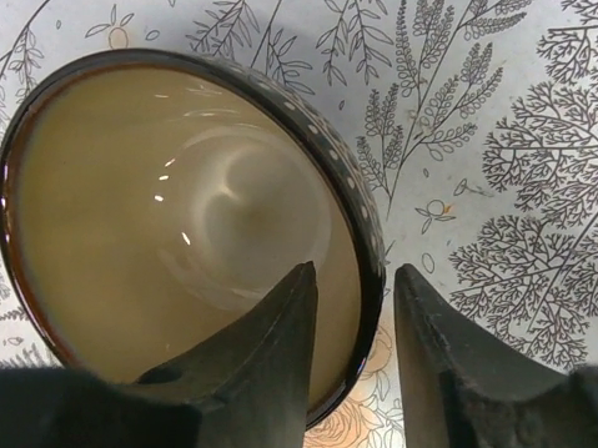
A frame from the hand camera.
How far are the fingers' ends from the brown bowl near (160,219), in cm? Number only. 7.3
